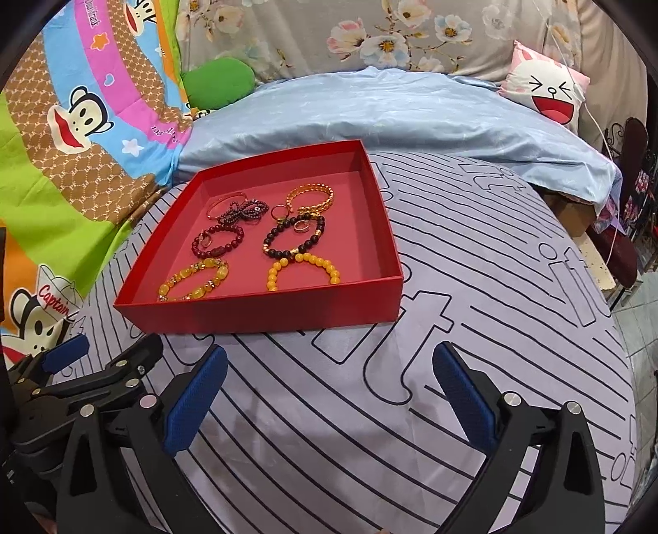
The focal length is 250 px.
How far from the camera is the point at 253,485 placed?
0.117 metres

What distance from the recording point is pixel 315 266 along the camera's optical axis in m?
0.226

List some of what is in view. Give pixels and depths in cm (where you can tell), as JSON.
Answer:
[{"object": "light blue quilt", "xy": [391, 115], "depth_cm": 42.0}, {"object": "tiled floor", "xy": [641, 311]}, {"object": "gold chain bangle", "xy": [312, 187]}, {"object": "rabbit-face pillow", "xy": [547, 90]}, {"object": "green cushion", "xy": [217, 80], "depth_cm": 75.9}, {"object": "shallow red tray", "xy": [263, 316], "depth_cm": 16.8}]

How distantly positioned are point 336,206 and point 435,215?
11.2 centimetres

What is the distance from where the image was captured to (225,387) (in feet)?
0.542

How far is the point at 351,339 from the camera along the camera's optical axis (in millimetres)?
178

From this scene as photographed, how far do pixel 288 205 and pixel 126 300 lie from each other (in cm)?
20.6

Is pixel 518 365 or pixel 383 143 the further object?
pixel 383 143

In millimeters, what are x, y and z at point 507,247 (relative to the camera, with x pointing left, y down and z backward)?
(-177, -29, -209)

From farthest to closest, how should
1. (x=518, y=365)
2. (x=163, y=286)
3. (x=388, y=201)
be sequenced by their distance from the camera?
1. (x=388, y=201)
2. (x=163, y=286)
3. (x=518, y=365)

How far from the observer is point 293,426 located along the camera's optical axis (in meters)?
0.143

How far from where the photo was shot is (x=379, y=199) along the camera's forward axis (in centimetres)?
20.3

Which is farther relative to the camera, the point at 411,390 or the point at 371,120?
the point at 371,120

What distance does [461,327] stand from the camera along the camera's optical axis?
6.63 inches

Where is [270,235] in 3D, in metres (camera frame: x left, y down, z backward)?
(0.062, -0.043, -0.257)

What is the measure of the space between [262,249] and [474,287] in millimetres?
203

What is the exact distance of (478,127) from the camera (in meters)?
0.379

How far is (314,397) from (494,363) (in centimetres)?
12.8
